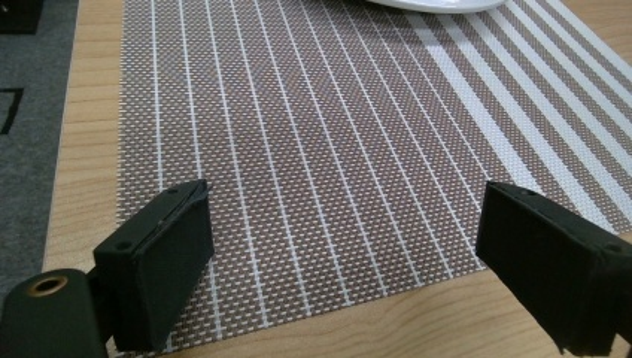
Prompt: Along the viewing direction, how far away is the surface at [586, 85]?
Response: Approx. 7.5 in

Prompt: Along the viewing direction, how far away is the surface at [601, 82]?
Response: Approx. 7.7 in

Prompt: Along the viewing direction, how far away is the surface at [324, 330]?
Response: Approx. 3.8 in

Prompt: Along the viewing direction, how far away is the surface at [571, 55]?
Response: Approx. 8.1 in

